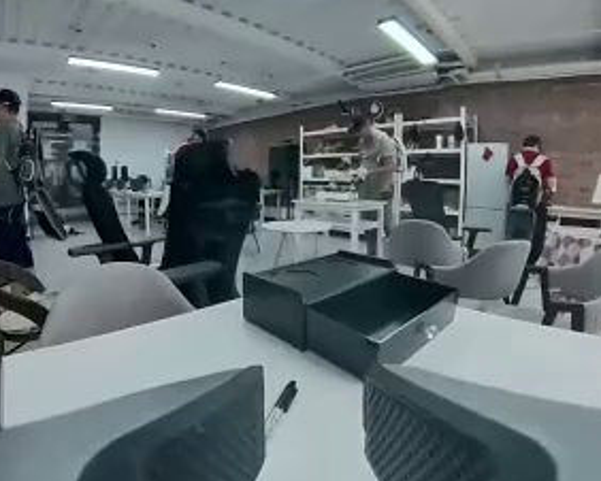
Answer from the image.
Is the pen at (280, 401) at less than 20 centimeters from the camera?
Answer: nope
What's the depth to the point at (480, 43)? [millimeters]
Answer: approx. 3302 millimeters
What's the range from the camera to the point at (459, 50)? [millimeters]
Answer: approx. 3341 millimeters
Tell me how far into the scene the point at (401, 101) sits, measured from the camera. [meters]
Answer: approx. 4.656 meters
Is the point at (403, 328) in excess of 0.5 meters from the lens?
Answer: nope
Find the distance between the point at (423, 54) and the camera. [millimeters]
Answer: approx. 3150 millimeters
